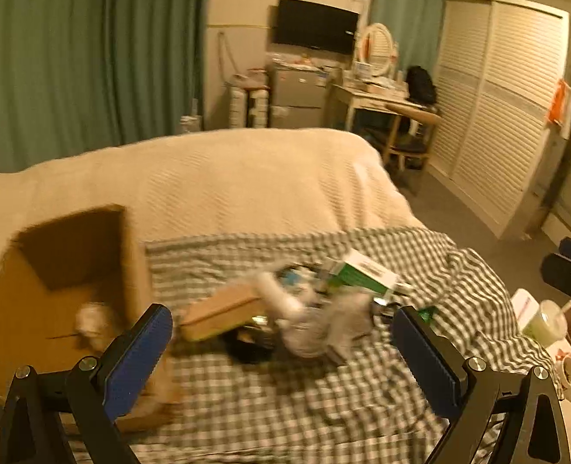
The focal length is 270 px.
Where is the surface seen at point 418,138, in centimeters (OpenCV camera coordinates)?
(107.1, -74.9, 186.9)

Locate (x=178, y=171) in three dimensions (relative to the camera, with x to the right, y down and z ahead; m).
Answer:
(-0.219, -0.124, 0.508)

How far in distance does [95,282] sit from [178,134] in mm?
1932

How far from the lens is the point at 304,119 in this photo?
5.901ft

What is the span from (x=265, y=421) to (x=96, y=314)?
254mm

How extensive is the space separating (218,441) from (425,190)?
2.206 metres

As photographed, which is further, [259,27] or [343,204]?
[259,27]

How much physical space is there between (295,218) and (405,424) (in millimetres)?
386

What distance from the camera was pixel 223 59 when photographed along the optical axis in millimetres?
1658

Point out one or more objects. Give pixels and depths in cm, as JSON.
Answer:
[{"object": "checked cloth", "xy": [292, 421], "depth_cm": 25.6}, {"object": "pale crumpled wad", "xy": [91, 320], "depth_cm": 27.1}, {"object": "cardboard box", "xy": [60, 306], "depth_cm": 29.8}, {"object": "flat brown carton", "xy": [222, 315], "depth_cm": 28.9}, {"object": "green-and-white box", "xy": [362, 274], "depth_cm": 35.8}]

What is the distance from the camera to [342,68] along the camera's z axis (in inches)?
71.86

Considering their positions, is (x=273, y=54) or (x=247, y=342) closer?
(x=247, y=342)

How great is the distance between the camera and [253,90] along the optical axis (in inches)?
61.61

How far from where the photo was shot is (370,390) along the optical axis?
0.283m

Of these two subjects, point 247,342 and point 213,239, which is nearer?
point 247,342

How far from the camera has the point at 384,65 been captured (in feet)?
5.996

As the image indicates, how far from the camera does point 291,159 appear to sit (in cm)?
59.1

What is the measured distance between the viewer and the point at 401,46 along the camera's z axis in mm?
1734
